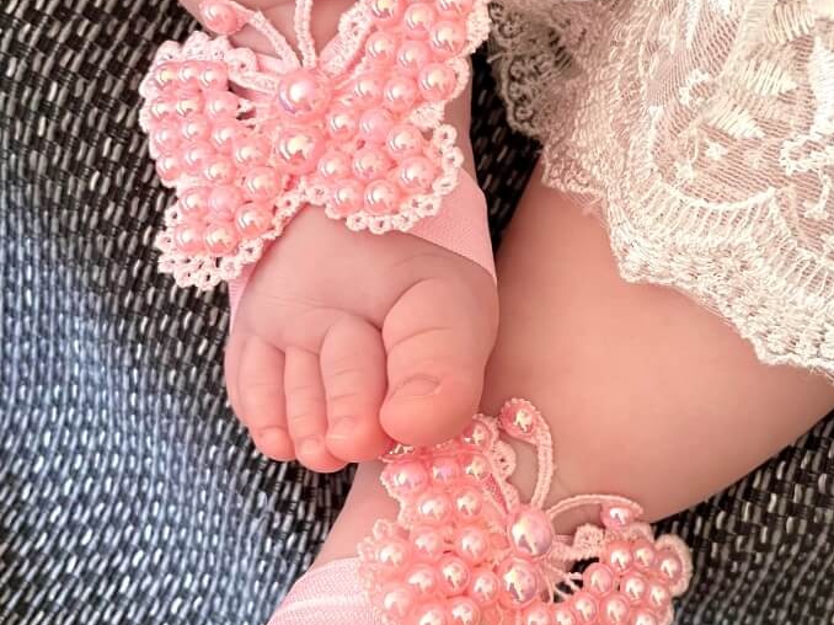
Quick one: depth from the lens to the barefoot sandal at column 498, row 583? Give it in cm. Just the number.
30
